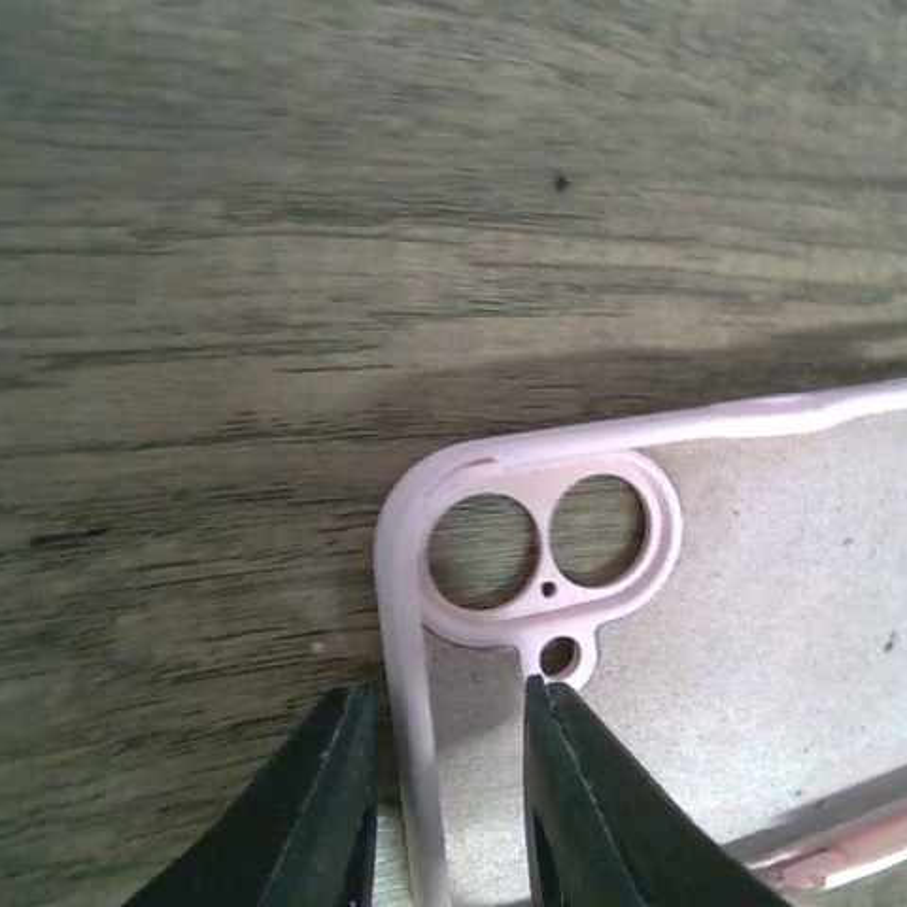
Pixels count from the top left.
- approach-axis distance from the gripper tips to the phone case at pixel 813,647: 2.4 centimeters.
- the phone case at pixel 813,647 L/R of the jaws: Right.
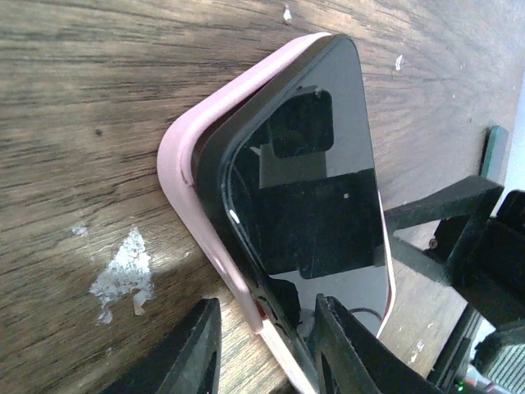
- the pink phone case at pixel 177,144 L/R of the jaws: Left.
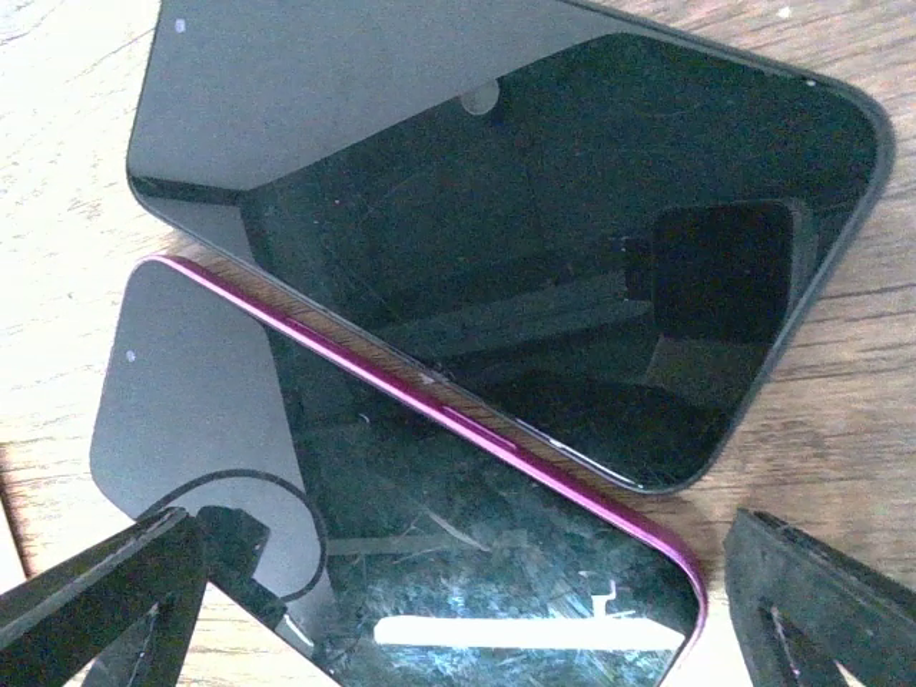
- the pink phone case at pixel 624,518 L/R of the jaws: Right.
